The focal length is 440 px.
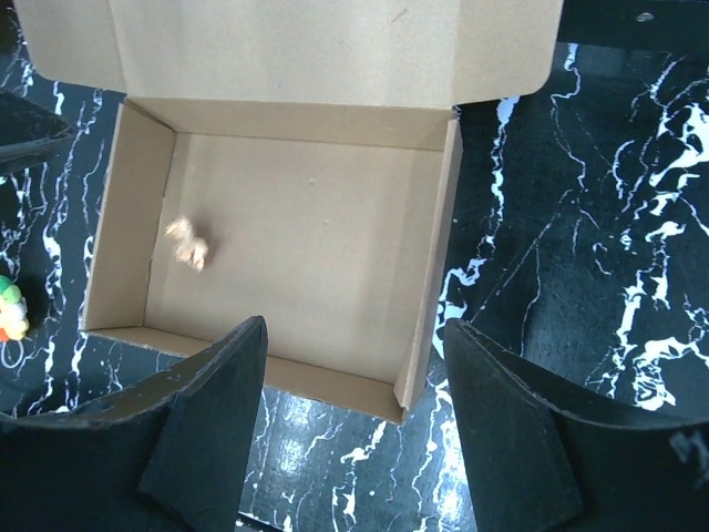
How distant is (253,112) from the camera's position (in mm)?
320

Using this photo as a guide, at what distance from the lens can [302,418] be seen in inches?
13.56

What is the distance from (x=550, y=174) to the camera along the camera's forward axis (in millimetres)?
304

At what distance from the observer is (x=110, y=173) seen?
33.0cm

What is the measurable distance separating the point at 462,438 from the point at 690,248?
0.250 metres

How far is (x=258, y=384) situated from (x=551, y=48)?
0.695 ft

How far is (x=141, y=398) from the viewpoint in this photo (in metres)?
0.080

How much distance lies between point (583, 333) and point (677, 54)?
196 mm

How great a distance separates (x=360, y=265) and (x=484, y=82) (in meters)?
0.153

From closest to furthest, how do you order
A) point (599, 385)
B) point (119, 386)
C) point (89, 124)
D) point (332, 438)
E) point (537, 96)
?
1. point (599, 385)
2. point (537, 96)
3. point (332, 438)
4. point (119, 386)
5. point (89, 124)

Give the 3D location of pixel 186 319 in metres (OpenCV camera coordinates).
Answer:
(-0.149, 0.042, 0.375)

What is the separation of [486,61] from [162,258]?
0.999 feet

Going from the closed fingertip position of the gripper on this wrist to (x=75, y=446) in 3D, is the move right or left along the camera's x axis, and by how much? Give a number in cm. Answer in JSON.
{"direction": "left", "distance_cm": 3.1}

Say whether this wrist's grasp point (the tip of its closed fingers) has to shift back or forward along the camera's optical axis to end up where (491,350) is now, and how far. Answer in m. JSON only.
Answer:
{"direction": "back", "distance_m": 0.039}

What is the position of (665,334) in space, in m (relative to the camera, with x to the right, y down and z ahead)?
(0.200, 0.041, 0.280)

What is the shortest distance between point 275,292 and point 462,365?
24.9 centimetres

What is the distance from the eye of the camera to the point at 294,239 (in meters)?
0.351

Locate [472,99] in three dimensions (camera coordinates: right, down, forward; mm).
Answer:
(67, -101, 255)

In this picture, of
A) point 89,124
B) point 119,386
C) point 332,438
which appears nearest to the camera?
point 332,438

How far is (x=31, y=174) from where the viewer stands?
0.436 meters

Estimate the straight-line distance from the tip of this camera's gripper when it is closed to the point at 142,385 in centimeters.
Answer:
7.4

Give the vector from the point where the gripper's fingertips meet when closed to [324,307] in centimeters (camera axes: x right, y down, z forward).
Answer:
(-2.6, 0.9, 19.2)

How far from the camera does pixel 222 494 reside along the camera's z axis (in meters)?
0.101

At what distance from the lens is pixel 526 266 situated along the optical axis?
30.5 centimetres

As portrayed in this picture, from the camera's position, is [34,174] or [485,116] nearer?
[485,116]

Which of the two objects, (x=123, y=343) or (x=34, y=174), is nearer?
(x=123, y=343)
